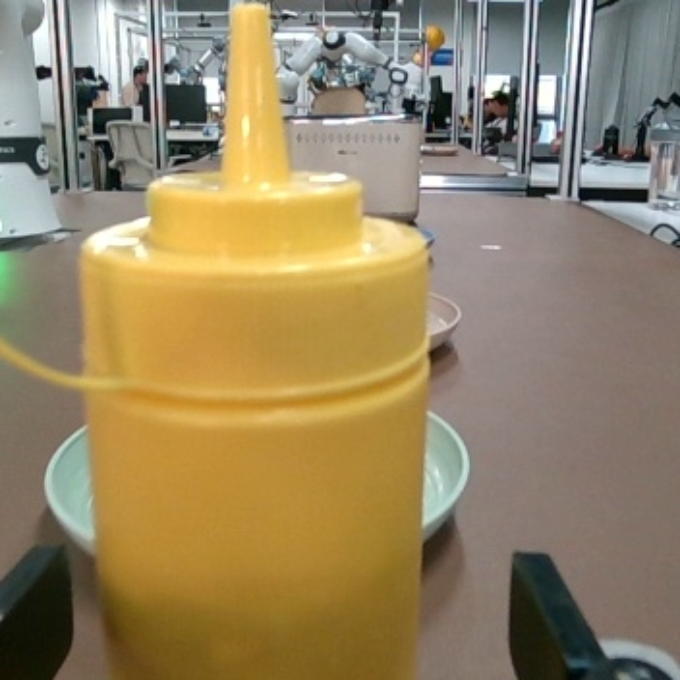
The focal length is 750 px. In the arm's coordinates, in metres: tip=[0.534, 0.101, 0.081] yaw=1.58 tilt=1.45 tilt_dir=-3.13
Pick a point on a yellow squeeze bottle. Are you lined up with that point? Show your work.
Yellow squeeze bottle: at (257, 310)
Going straight down, the gripper lands: below the picture
Error right in the picture ~ -0.001 m
Error up in the picture ~ -0.043 m, after correcting for the viewing angle (in raw pixels, the point is above the landing spot)
Picture right, in the arm's axes = (cos(yaw), sin(yaw)) = (cos(1.58), sin(1.58)) = (-0.009, 1.000)
Picture up, in the arm's axes = (-sin(yaw), cos(yaw)) = (-1.000, -0.009)
Move = error right * picture right + error up * picture up = -0.001 * (-0.009, 1.000) + (-0.043) * (-1.000, -0.009) = (0.043, -0.001) m
Target = tip + move = (0.534, 0.101) + (0.043, -0.001) = (0.577, 0.100) m
Distance to move = sqrt(0.043**2 + (-0.001)**2) = 0.043 m
Lined up (within 0.02 m)? 0.043 >= 0.02, so no
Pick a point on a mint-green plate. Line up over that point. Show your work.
Mint-green plate: at (447, 464)
Going straight down, the gripper lands: below the picture
Error right in the picture ~ 0.064 m
Error up in the picture ~ 0.200 m
Picture right, in the arm's axes = (cos(yaw), sin(yaw)) = (cos(1.58), sin(1.58)) = (-0.009, 1.000)
Picture up, in the arm's axes = (-sin(yaw), cos(yaw)) = (-1.000, -0.009)
Move = error right * picture right + error up * picture up = 0.064 * (-0.009, 1.000) + 0.200 * (-1.000, -0.009) = (-0.201, 0.062) m
Target = tip + move = (0.534, 0.101) + (-0.201, 0.062) = (0.333, 0.163) m
Distance to move = sqrt((-0.201)**2 + 0.062**2) = 0.210 m
Lined up to begin with (within 0.02 m)? 0.210 >= 0.02, so no
